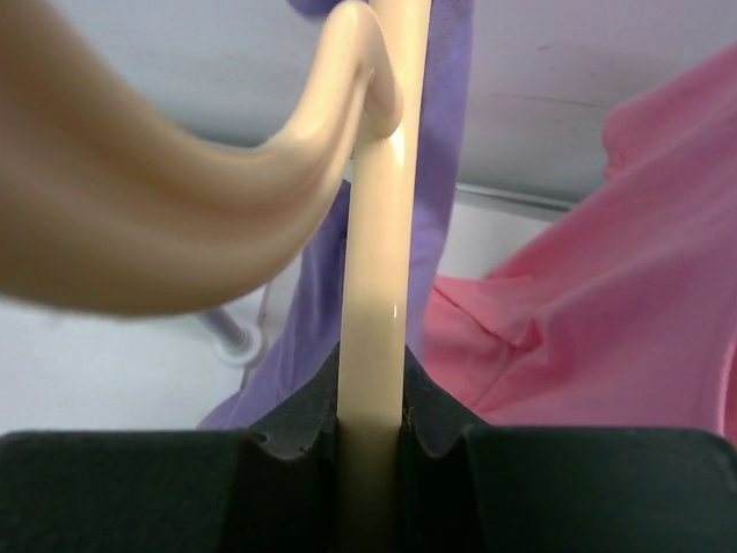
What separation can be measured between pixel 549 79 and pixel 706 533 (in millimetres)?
544

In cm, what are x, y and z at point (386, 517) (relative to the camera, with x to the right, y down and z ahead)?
(0.3, 4.6, 8.6)

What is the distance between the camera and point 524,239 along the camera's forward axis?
615 millimetres

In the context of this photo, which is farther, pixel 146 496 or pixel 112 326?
pixel 112 326

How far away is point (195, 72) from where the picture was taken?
0.56m

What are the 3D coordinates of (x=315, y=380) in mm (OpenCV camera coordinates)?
(-12, 25, 107)

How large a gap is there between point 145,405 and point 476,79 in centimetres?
52.8

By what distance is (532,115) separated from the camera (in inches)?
21.24

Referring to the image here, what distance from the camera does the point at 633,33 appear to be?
1.401ft

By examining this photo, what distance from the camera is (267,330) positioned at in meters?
0.56

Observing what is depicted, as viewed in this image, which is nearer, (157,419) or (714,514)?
(714,514)

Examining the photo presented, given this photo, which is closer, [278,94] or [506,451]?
[506,451]

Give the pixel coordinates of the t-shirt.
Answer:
(444,138)

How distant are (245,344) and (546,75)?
44.0 cm

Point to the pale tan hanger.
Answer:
(374, 290)

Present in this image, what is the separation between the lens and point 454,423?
81 mm

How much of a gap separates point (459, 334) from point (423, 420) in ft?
1.53

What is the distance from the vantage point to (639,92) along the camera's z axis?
0.48m

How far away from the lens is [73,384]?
20.77 inches
